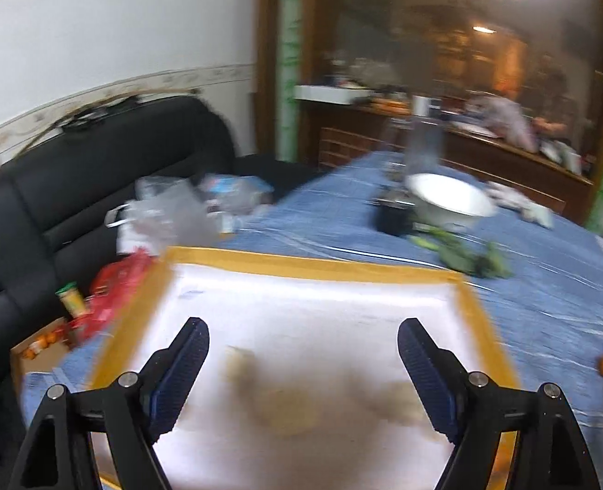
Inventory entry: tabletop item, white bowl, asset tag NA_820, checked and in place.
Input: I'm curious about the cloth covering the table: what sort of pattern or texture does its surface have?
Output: Mottled blue with paler streaks
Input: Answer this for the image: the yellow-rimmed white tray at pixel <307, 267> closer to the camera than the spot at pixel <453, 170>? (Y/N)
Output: Y
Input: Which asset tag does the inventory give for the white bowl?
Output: The inventory gives the white bowl's asset tag as NA_820.
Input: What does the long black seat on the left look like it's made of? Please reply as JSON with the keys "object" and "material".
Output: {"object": "long black seat", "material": "leather or imitation leather"}
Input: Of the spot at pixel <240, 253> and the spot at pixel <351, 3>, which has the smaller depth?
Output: spot at pixel <240, 253>
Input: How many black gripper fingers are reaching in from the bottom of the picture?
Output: There are two black gripper fingers.
